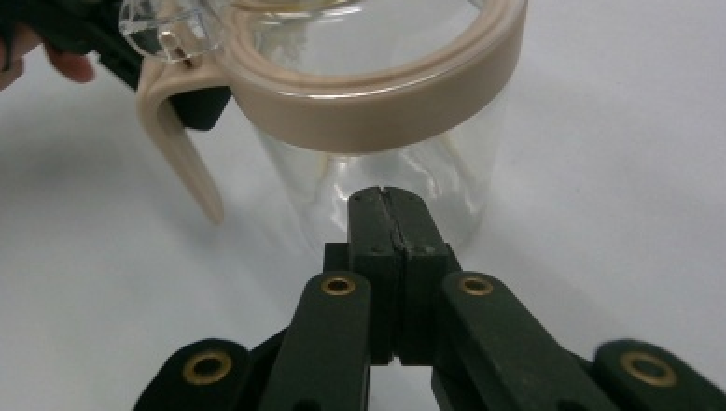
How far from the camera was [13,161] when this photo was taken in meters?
0.230

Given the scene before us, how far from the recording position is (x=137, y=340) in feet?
0.520

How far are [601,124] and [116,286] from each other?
22.5cm

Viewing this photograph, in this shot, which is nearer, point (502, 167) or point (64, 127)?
point (502, 167)

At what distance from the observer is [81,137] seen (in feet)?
0.763

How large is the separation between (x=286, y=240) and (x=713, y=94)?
19.6 cm

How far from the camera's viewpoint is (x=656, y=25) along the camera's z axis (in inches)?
8.25

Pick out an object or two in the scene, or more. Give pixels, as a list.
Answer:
- glass wall (394, 154)

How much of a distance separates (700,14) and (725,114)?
0.071 meters

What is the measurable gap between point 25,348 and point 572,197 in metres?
0.233

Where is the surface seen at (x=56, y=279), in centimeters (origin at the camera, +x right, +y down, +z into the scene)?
(-14.0, 3.4, 18.0)

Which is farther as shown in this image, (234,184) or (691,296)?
(234,184)

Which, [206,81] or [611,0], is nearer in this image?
[206,81]

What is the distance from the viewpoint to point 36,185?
0.216 meters

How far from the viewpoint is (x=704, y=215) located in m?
0.151

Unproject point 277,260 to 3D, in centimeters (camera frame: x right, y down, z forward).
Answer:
(-3.6, 2.3, 16.9)

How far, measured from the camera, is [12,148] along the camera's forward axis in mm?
236

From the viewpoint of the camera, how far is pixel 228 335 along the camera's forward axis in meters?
0.154
